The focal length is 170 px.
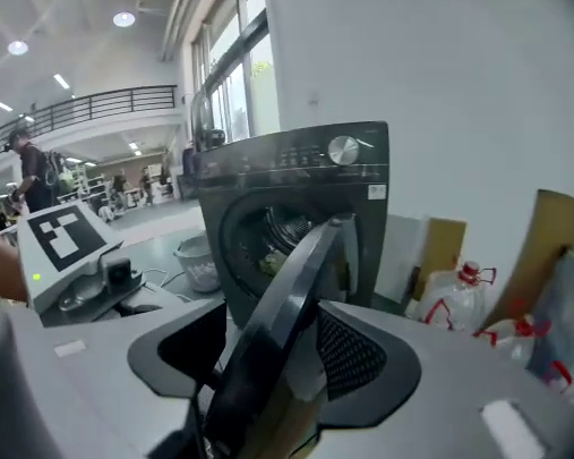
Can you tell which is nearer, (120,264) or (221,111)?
(120,264)

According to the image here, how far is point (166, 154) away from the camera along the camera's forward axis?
4007 millimetres

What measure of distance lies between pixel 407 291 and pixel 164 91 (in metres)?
6.075

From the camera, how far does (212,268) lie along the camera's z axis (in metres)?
1.018

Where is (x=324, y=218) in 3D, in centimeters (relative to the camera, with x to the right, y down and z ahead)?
(9.4, -2.8, 42.7)

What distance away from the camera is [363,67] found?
0.716 meters

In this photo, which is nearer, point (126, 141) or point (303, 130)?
point (303, 130)

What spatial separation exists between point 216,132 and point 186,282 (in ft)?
4.046

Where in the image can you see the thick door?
(298,273)

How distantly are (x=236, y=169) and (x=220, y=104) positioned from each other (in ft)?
10.103

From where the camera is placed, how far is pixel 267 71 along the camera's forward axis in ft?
5.072

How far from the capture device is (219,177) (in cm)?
48.6

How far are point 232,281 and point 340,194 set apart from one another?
0.526 metres

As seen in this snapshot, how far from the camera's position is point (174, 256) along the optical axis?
1477 millimetres

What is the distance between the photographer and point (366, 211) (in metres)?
0.390

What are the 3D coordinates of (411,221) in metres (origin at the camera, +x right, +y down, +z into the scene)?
(0.568, -0.028, 0.700)

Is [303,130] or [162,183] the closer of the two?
[303,130]

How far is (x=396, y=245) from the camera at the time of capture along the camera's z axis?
0.787 m
